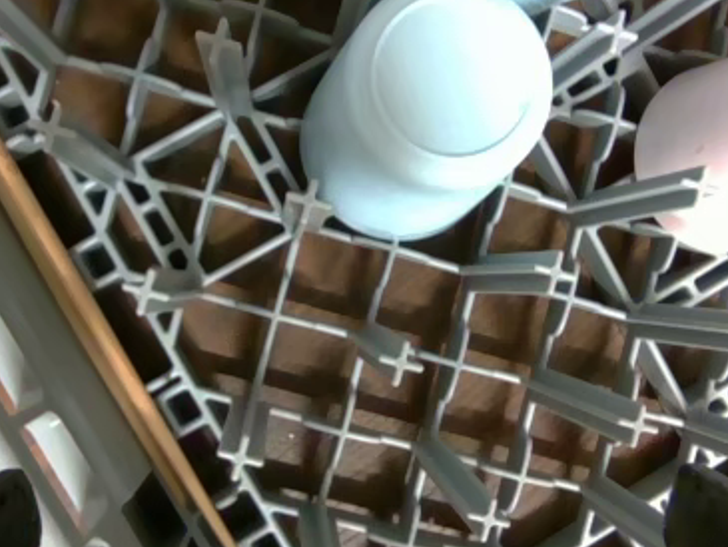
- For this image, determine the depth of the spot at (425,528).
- 28.1 centimetres
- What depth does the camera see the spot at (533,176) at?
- 28.2 centimetres
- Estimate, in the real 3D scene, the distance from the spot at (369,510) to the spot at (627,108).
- 20.5 centimetres
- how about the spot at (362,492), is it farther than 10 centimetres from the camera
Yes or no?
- yes
